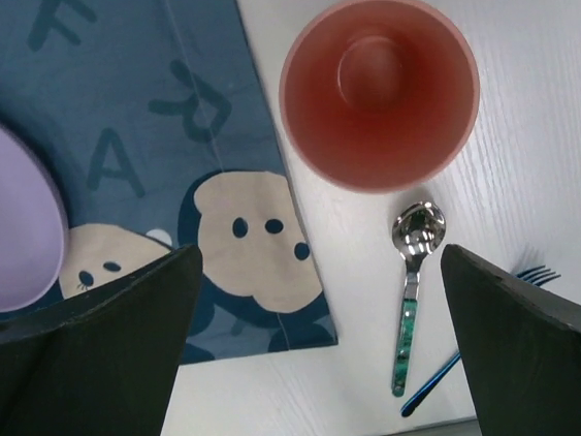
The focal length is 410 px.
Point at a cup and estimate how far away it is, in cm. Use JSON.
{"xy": [379, 82], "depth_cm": 29.5}
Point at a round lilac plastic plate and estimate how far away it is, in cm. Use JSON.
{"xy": [33, 217], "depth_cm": 35.9}
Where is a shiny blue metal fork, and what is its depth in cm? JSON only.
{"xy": [538, 276], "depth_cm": 33.7}
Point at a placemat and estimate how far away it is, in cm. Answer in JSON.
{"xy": [129, 82], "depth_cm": 31.0}
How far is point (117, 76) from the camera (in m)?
0.310
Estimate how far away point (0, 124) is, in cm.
31.1
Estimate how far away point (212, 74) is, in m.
0.303
